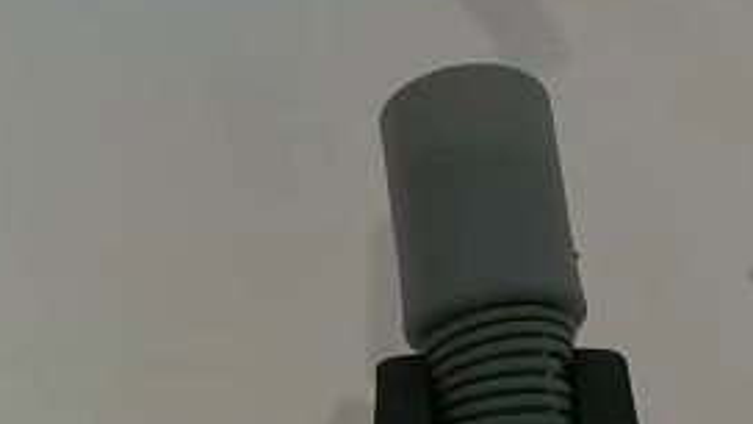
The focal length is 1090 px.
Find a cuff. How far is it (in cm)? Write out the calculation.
Location: (474, 189)
Edge pixels: (452, 67), (492, 305)
Size in pixels = √((492 − 452)² + (305 − 67)²) = 241 px
Actual size ≈ 4.0 cm
Distance from the camera = focal length × actual size ÷ size in pixels = 1090 × 4.0 ÷ 241 = 18.1 cm
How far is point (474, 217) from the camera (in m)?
0.167
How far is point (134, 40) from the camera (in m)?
0.302
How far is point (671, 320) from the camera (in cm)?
28.9
